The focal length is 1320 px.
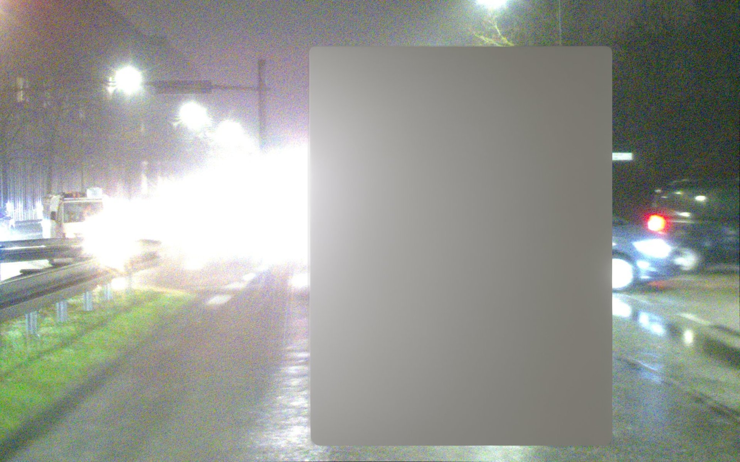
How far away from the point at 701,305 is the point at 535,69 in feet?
132

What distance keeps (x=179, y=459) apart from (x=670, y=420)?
3631mm

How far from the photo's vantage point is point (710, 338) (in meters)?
14.9

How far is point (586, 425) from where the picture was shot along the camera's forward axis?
934 cm

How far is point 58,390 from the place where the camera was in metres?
9.61

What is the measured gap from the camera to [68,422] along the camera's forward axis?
8.99 metres

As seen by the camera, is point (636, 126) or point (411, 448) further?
point (636, 126)

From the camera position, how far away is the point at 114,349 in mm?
12040

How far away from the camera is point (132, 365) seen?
1180 cm

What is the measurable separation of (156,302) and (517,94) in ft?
137

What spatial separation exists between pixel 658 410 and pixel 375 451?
8.72 feet

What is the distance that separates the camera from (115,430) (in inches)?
353

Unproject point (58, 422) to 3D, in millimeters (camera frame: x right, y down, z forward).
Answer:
(-2073, 1314, 8871)

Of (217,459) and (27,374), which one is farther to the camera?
(27,374)

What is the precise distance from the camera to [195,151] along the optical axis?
42000 millimetres

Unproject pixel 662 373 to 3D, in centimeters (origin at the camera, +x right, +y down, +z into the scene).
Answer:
(271, 134, 1213)

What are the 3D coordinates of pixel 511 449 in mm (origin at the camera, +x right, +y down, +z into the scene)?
(915, 1410, 8403)

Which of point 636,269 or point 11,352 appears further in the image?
point 636,269

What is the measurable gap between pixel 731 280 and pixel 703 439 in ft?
49.5

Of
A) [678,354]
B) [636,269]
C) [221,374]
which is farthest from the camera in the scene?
[636,269]

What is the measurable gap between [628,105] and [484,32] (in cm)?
837

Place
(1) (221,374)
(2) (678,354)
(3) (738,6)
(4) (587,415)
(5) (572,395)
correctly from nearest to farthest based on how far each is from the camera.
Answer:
(4) (587,415), (5) (572,395), (1) (221,374), (2) (678,354), (3) (738,6)

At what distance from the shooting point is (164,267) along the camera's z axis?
1705cm
